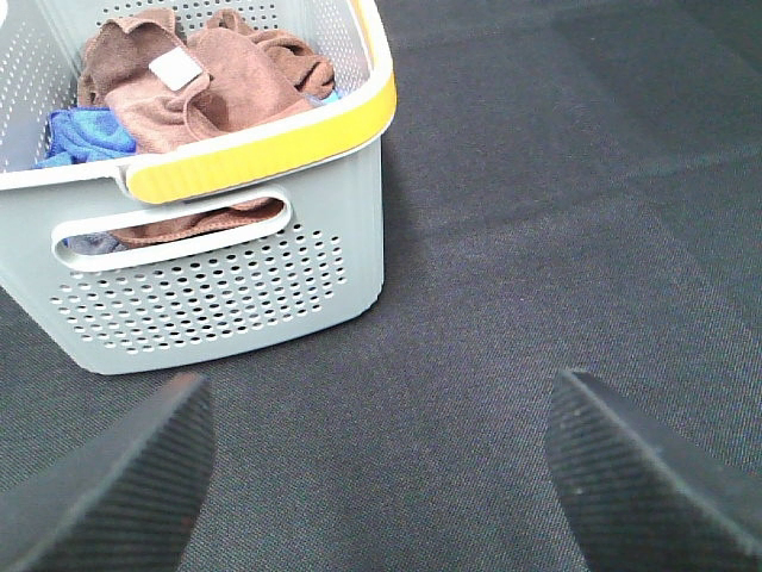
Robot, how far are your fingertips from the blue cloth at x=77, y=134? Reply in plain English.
approx 44.5 centimeters

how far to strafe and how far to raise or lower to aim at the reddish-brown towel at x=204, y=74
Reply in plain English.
That's 13.8 centimeters to the left and 4.2 centimeters up.

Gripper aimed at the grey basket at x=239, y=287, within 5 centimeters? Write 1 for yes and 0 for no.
0

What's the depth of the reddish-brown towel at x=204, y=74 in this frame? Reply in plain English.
It's 48.8 centimeters away.

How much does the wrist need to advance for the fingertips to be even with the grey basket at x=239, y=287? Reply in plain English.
Around 23.3 centimeters forward.

